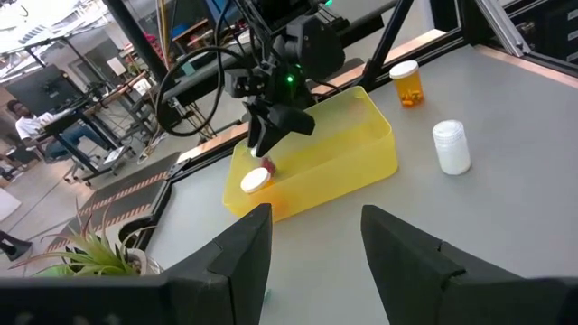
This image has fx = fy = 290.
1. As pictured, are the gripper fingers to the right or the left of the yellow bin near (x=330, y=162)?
left
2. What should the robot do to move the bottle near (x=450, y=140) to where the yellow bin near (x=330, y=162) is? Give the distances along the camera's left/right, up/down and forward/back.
12.7cm left, 2.5cm down, 4.9cm forward
